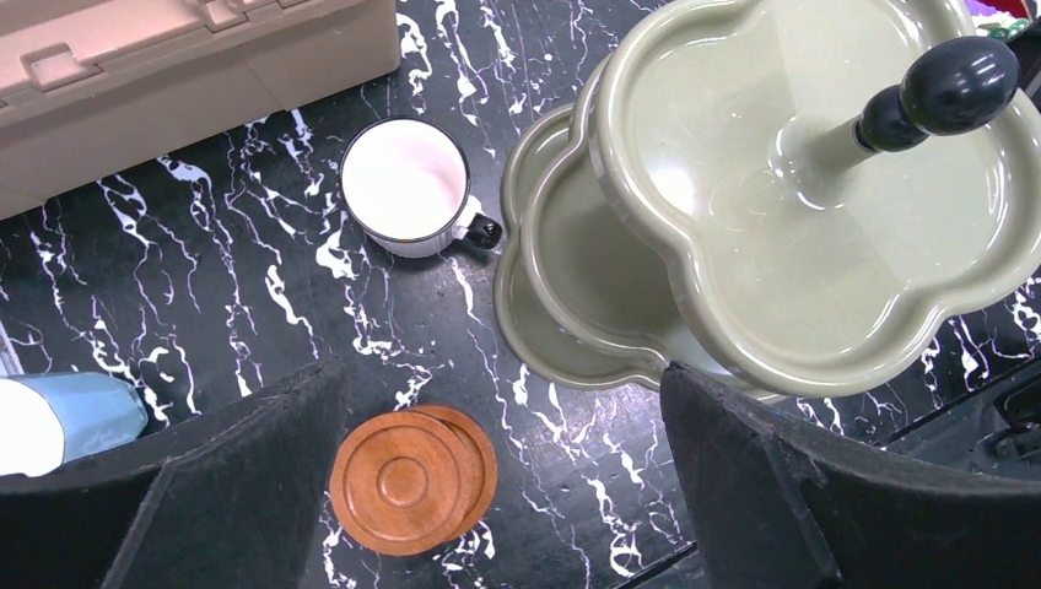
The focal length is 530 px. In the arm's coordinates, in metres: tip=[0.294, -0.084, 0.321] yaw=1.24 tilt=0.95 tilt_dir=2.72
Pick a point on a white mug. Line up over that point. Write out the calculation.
White mug: at (414, 207)
Going straight down, the gripper lands at: (464, 345)
Gap right in the image ~ -0.038 m
Gap up in the image ~ 0.095 m
Image right, in the arm's axes = (cos(yaw), sin(yaw)) = (cos(1.24), sin(1.24)) = (0.325, 0.946)
Image up, in the arm's axes = (-sin(yaw), cos(yaw)) = (-0.946, 0.325)
Move = gap right * image right + gap up * image up = -0.038 * (0.325, 0.946) + 0.095 * (-0.946, 0.325) = (-0.102, -0.005) m
Target = tip + move = (0.294, -0.084) + (-0.102, -0.005) = (0.192, -0.089) m
Distance to move = sqrt((-0.102)**2 + (-0.005)**2) = 0.102 m
Lined up before the move (within 0.02 m)? 0.102 >= 0.02, so no
